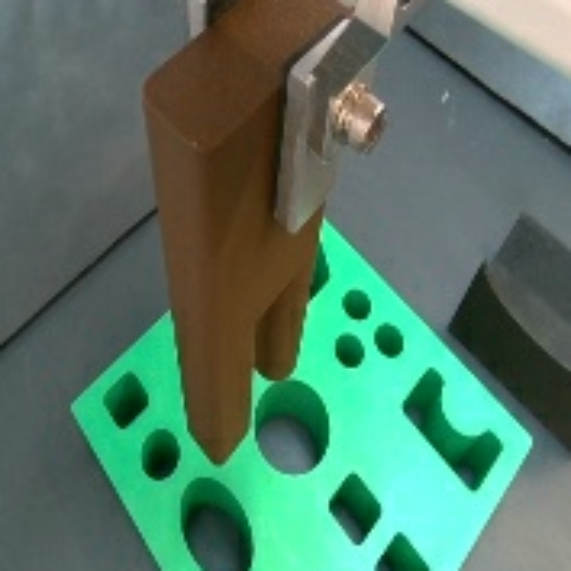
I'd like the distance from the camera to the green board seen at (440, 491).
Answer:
352 mm.
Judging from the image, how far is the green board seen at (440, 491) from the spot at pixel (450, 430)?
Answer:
38 mm.
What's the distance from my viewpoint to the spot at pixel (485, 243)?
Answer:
508 mm.
